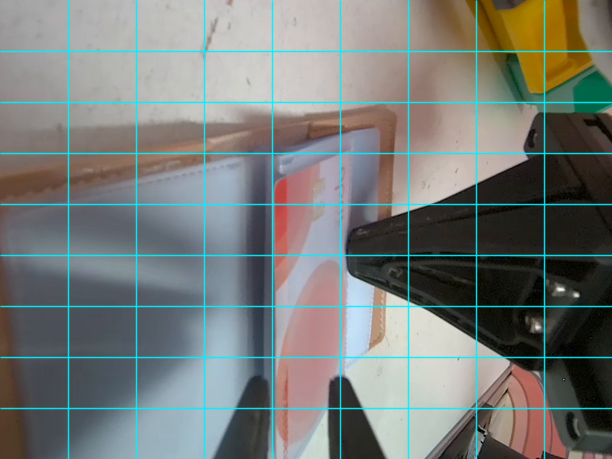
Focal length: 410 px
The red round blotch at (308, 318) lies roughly 4 centimetres from the fingertips.
